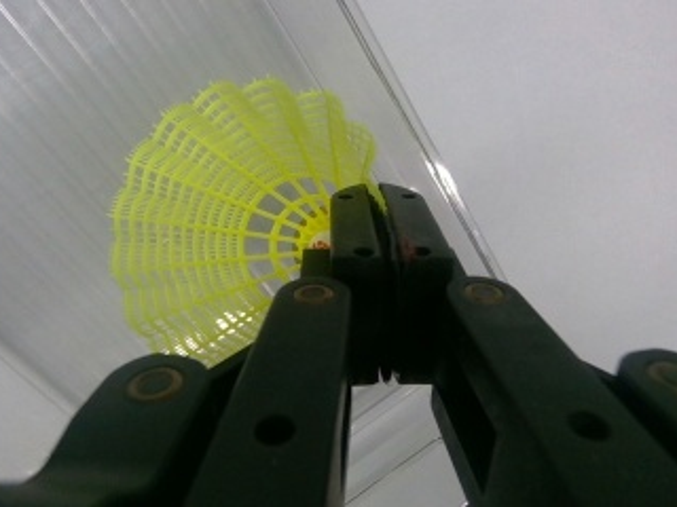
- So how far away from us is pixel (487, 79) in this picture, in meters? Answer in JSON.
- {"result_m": 0.183}
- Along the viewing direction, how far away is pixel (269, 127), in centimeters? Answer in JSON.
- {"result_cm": 14.8}
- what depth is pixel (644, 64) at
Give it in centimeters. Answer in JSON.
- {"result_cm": 19.7}
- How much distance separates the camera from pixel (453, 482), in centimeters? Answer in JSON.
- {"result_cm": 24.0}
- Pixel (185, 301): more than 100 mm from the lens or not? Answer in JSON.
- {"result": true}
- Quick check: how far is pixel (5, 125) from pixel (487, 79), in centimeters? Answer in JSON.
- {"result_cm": 17.3}
